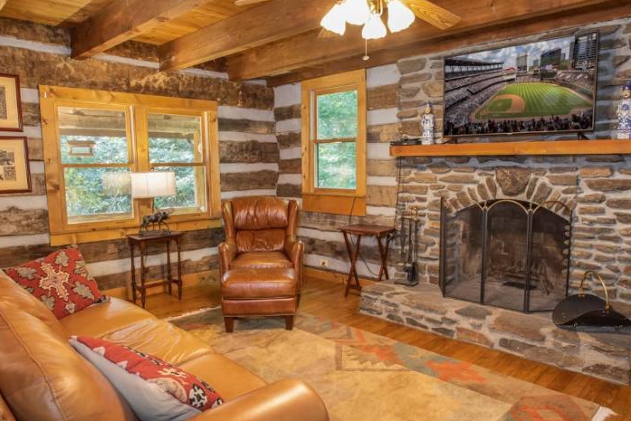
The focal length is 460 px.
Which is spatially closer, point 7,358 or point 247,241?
point 7,358

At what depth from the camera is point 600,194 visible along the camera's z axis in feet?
10.5

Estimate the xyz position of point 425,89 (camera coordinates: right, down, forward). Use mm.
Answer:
(984, -1084, 4114)

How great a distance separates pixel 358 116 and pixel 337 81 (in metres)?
0.49

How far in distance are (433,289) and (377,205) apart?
1117 millimetres

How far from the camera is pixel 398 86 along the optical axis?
4.38 meters

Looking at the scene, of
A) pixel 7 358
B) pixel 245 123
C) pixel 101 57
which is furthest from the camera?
pixel 245 123

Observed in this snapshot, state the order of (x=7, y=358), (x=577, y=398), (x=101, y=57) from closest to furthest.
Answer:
(x=7, y=358) → (x=577, y=398) → (x=101, y=57)

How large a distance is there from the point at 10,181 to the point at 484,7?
395 cm

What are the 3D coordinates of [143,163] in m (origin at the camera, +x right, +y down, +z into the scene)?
(-1.74, -0.47, 4.69)

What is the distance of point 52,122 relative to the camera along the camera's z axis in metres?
4.12

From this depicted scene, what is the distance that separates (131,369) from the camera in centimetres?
130

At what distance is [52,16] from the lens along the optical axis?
3.81m

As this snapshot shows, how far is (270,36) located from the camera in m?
3.51

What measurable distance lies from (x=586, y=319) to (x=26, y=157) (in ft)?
15.0

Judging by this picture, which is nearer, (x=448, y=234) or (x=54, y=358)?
(x=54, y=358)

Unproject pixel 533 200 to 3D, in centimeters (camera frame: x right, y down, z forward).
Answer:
(170, -8, 353)

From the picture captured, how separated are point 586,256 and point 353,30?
2.52 meters

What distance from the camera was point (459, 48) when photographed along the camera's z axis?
3827 mm

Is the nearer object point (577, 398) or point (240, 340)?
point (577, 398)

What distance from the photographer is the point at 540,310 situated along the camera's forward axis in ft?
11.4

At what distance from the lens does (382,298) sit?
3.98m

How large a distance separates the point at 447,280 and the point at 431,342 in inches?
33.3
